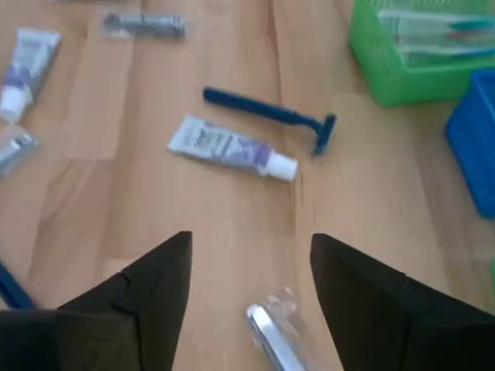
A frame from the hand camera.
Operator: What is the longest dimension of the toothpaste tube @ (203, 140)? (in centimeters) Roughly is fine. Number only.
Robot: 10
Operator: What's the distance from my viewpoint to the toothpaste tube @ (203, 140)? (in centimeters) Roughly is fine. Number only.
Robot: 26
